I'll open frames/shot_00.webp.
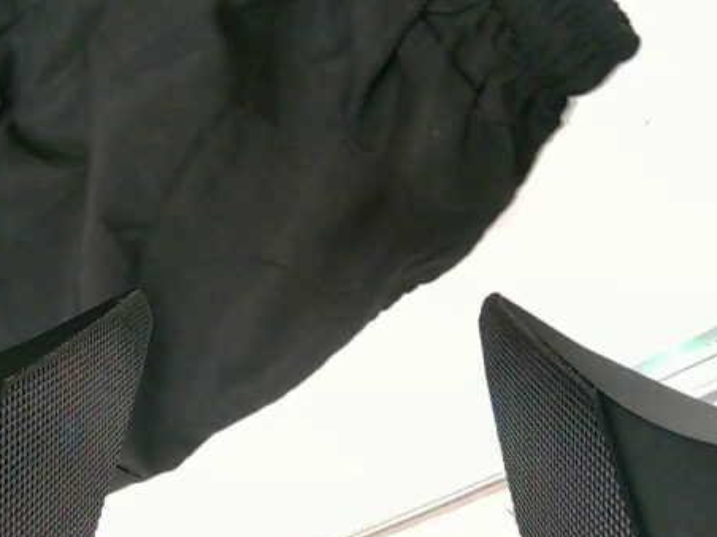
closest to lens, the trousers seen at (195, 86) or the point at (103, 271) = trousers seen at (195, 86)
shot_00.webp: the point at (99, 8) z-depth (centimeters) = 21
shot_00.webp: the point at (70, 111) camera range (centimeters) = 22
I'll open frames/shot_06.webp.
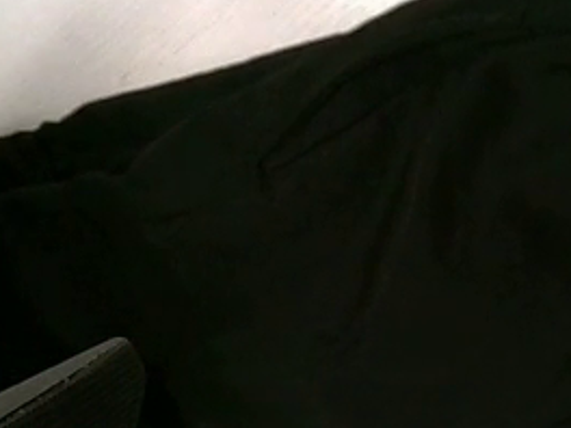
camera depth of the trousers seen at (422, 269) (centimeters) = 30
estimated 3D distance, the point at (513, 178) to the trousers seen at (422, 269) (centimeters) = 5
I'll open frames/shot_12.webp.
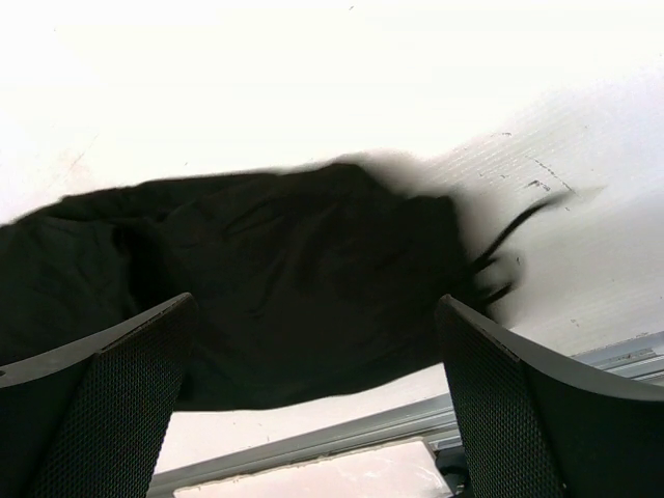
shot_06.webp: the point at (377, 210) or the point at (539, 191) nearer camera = point at (539, 191)
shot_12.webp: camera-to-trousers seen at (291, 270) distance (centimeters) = 35
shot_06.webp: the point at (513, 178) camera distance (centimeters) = 27
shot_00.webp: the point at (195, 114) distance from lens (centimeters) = 21
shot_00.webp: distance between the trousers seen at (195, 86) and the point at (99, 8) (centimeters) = 5
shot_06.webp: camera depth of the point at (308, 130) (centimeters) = 33
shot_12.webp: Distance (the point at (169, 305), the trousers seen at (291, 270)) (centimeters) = 22
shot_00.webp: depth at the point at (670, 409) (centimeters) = 8
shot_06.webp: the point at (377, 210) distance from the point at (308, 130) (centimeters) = 4
